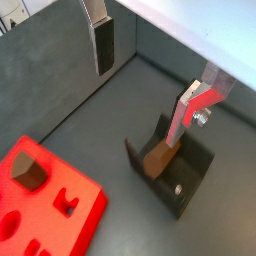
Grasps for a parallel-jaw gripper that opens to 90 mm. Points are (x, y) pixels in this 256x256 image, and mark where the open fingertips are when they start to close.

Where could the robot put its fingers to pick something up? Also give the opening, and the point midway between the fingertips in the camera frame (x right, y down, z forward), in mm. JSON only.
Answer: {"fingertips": [[18, 195], [42, 158]], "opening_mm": 60, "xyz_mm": [-171, 64, 283]}

